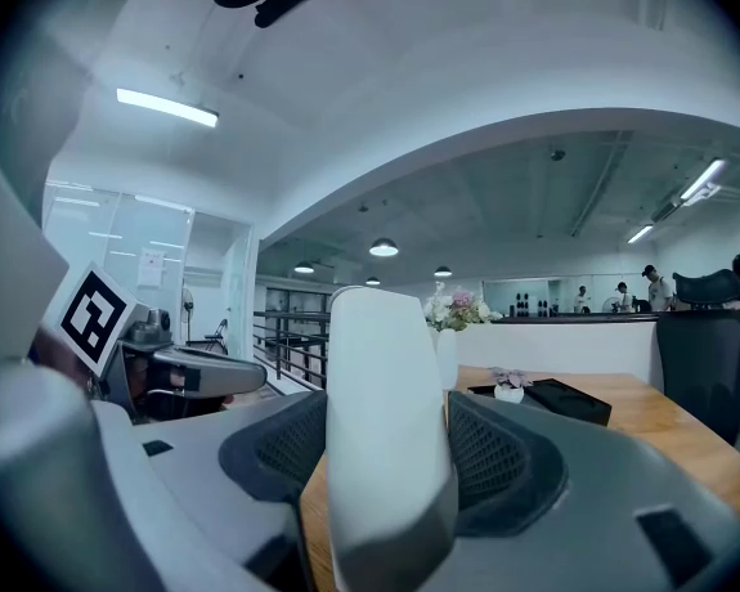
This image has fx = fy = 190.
**Question:** closer one? the spot at pixel x=355, y=456 / the spot at pixel x=463, y=202
**Answer:** The spot at pixel x=355, y=456.

**Question:** Camera-to-case at pixel x=382, y=444 range?
**Answer:** ~0.08 m.

**Question:** Of the spot at pixel x=475, y=203 and the spot at pixel x=422, y=211, which has the smaller depth?
**Answer:** The spot at pixel x=475, y=203.

**Question:** Please report the distance between the lens and the spot at pixel x=420, y=380.
**Answer:** ~0.09 m.

**Question:** Camera distance of the spot at pixel x=542, y=259?
**Answer:** ~3.69 m.

**Question:** Depth reading at the spot at pixel x=314, y=407?
**Answer:** ~0.08 m.

